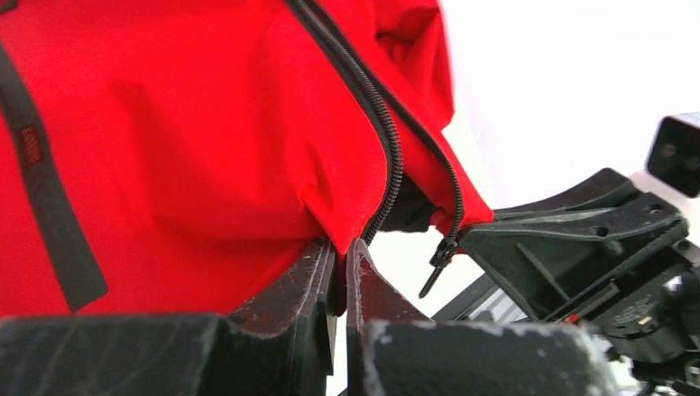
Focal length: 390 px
Relative to the point at (354, 205), how far back does the point at (654, 212) sit? Round it.
Approximately 8 centimeters.
What's the camera depth reading for the point at (679, 330)? Round it.
Approximately 26 centimeters.
How far into the scene is the point at (114, 322), counting from the camera? Round it.
Approximately 3 centimeters.
Work out how far the point at (630, 30) is from the camera's viewpoint. Round it.
Approximately 61 centimeters.
Estimate depth: the point at (7, 215). Round it.
Approximately 16 centimeters.
Give the depth of the point at (99, 258) relative to the camera. Round it.
Approximately 17 centimeters.
